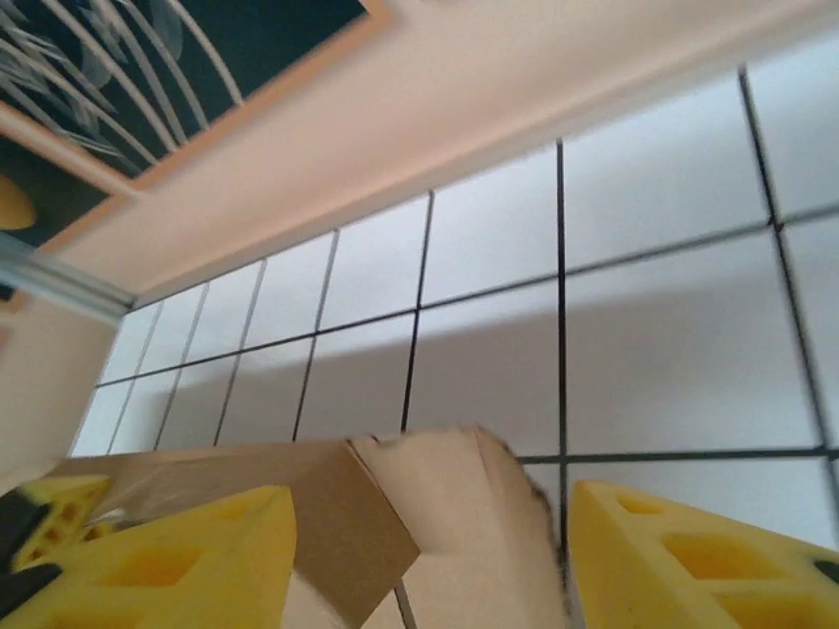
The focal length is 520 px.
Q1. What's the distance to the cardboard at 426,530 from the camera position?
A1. Looks like 19.8 cm.

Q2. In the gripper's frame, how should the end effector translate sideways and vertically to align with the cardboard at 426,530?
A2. It's 0.1 cm right and 8.8 cm down.

